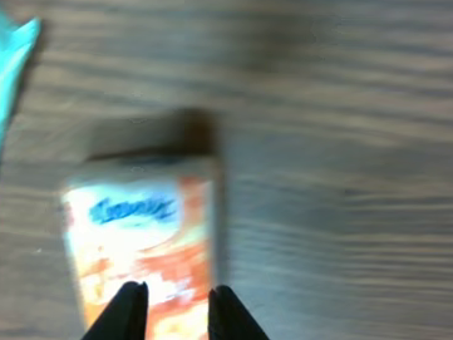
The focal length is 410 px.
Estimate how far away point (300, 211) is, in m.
0.15
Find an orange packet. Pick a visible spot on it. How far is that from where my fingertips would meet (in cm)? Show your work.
Where the fingertips would meet: at (180, 304), depth: about 9.5 cm
Orange packet: at (136, 201), depth: about 13.1 cm
Ahead = object depth - fingertip depth = 13.1 - 9.5 = 3.6 cm
Right of the fingertips: about -1.4 cm
Down from the fingertips: about -2.0 cm
Distance = sqrt(ahead^2 + right^2 + down^2) = sqrt(3.6^2 + (-1.4)^2 + (-2.0)^2) = 4.3 cm
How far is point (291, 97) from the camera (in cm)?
14.0
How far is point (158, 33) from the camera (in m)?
0.14
